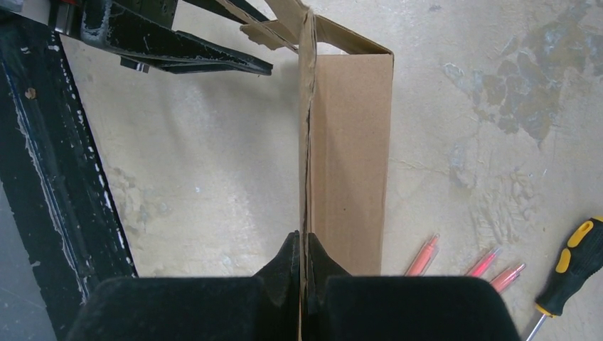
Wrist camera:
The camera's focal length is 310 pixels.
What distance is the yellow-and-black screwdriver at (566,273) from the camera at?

Around 278 mm

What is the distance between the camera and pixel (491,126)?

Around 290 mm

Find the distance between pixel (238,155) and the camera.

Around 315 mm

